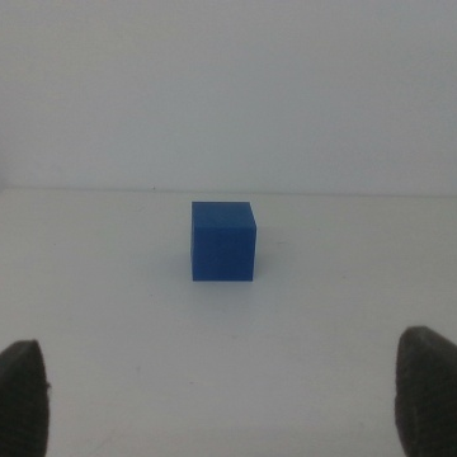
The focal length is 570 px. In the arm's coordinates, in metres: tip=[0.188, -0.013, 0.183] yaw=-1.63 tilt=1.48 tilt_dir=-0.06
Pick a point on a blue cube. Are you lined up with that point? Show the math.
Blue cube: pixel (224, 239)
Spot straight below the gripper: below the picture
Error right in the picture: about 0.015 m
Error up in the picture: about 0.324 m
Picture right, in the arm's axes = (cos(yaw), sin(yaw)) = (cos(-1.63), sin(-1.63)) = (-0.059, -0.998)
Picture up, in the arm's axes = (-sin(yaw), cos(yaw)) = (0.998, -0.059)
Move = error right * picture right + error up * picture up = 0.015 * (-0.059, -0.998) + 0.324 * (0.998, -0.059) = (0.322, -0.034) m
Goal = tip + move = (0.188, -0.013) + (0.322, -0.034) = (0.510, -0.047) m
Length of the move = sqrt(0.322^2 + (-0.034)^2) = 0.324 m
Lined up (within 0.02 m)? 0.324 >= 0.02, so no
